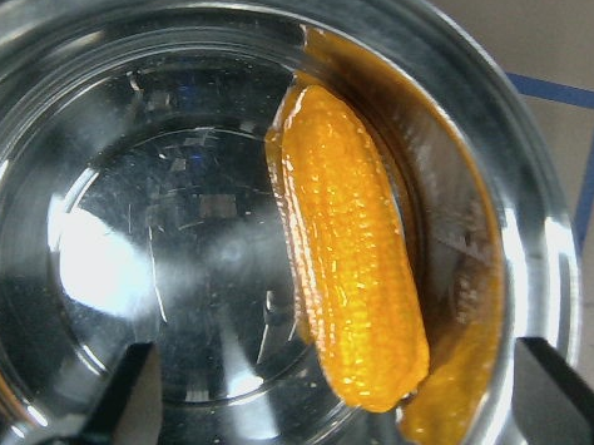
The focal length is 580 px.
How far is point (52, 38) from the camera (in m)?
0.176
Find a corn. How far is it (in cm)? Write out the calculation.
Pixel: (356, 300)
Edges: (307, 86), (381, 411)
Size in pixels = √((381 − 307)² + (411 − 86)²) = 333 px
Physical size ≈ 13.4 cm
Distance = focal length × physical size / size in pixels = 580 × 13.4 / 333 = 23.3 cm
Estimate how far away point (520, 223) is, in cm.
19.0
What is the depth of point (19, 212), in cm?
23.3
